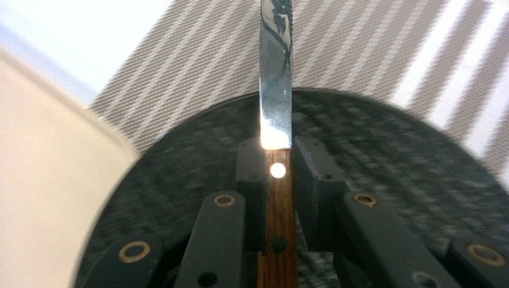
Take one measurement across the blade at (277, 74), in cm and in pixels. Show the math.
True span ≈ 1.1 cm
Edges: (260, 74), (290, 75)
Span in pixels = √((290 - 260)² + (75 - 74)²) = 30 px
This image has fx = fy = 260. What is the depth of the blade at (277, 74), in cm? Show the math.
Depth = focal length × true span / span in pixels = 260 × 1.1 / 30 = 9.5 cm
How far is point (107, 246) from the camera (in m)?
0.121
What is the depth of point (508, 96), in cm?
14.5
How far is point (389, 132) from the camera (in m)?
0.125
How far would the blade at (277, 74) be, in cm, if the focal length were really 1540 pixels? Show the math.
Depth = focal length × true span / span in pixels = 1540 × 1.1 / 30 = 56.5 cm
